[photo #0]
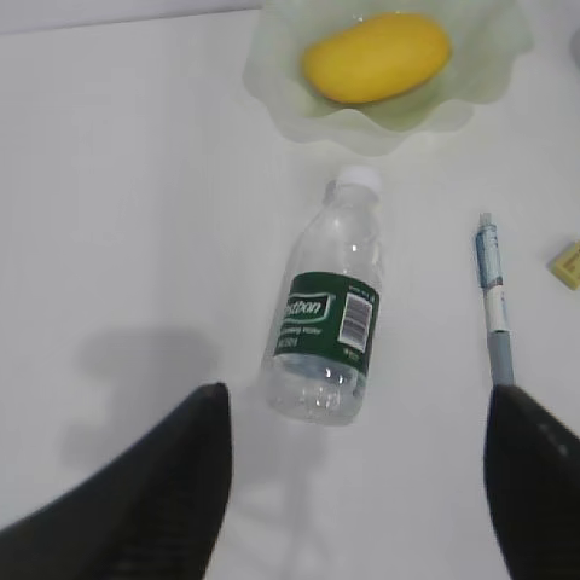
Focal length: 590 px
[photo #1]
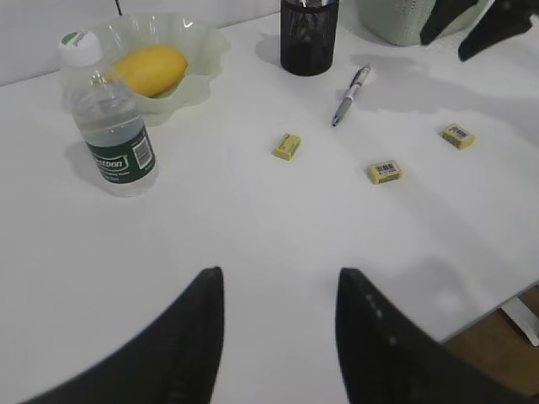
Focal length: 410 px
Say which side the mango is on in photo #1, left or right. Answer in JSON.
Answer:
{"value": "left"}
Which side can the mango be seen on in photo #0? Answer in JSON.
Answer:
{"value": "right"}
